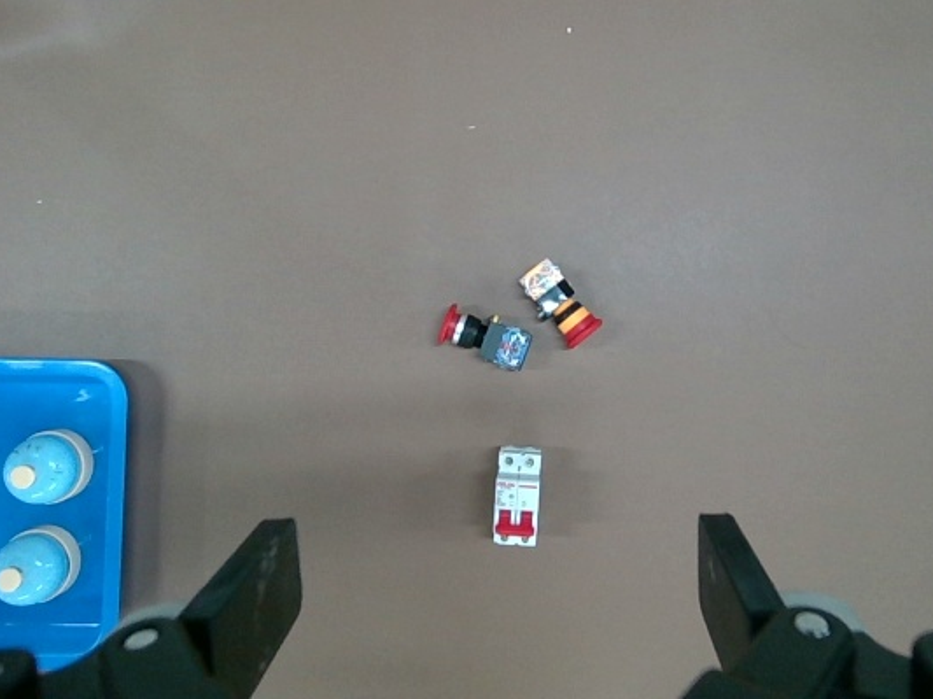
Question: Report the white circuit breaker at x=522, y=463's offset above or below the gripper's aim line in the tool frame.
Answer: down 13.8 cm

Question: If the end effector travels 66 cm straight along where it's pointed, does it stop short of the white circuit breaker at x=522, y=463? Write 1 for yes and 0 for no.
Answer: 0

